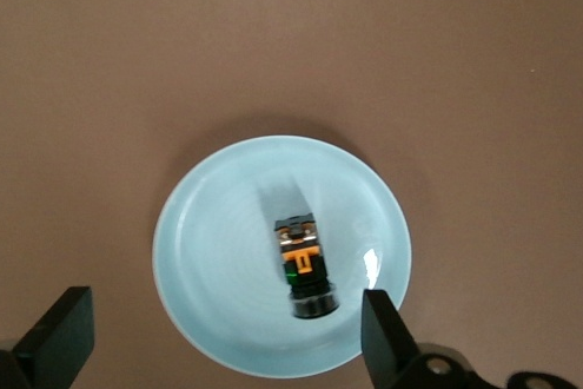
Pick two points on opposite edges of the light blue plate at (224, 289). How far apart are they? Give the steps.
Physical span ≈ 18.5 cm
Edge pixels: (200, 351), (358, 160)
Apparent span = √((358 - 200)² + (351 - 160)²) = 248 px
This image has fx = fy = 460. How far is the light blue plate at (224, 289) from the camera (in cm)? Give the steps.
Distance = focal length · physical span / apparent span = 460 · 18.5 / 248 = 34.3 cm
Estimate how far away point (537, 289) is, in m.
0.345
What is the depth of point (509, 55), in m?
0.320
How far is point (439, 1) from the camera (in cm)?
31.6
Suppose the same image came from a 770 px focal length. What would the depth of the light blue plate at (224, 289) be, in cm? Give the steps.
Distance = focal length · physical span / apparent span = 770 · 18.5 / 248 = 57.4 cm
